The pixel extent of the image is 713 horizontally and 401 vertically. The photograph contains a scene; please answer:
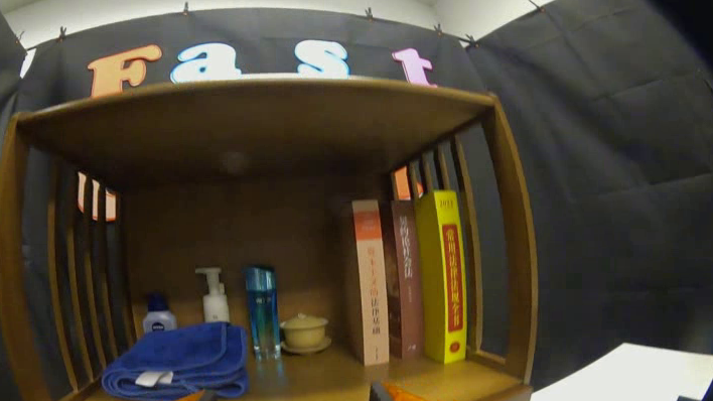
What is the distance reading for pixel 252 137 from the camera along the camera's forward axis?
41.7 centimetres

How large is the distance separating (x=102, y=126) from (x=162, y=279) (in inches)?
14.35

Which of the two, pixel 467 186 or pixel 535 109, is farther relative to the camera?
pixel 535 109

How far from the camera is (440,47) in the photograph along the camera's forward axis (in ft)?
4.715

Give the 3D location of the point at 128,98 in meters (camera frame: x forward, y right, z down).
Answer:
(0.250, -0.207, -0.128)

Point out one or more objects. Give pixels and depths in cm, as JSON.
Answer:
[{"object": "folded blue towel", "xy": [178, 363], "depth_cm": 30.5}, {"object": "lidded cup", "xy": [304, 331], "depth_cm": 49.8}]

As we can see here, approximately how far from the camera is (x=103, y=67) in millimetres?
850

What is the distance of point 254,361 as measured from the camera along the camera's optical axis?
458 millimetres

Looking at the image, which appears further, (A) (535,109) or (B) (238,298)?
(A) (535,109)

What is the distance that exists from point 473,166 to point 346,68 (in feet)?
2.014

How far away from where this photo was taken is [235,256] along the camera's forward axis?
1.861ft

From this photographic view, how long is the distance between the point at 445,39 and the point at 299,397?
1.808 m

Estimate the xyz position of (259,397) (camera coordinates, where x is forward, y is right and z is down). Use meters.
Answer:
(0.315, -0.108, 0.269)

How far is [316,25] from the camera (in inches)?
47.85

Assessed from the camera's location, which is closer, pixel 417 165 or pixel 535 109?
pixel 417 165

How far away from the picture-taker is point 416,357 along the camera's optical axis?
17.83 inches

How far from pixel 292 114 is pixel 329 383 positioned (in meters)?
0.387

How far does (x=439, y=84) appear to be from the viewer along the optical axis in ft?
4.270
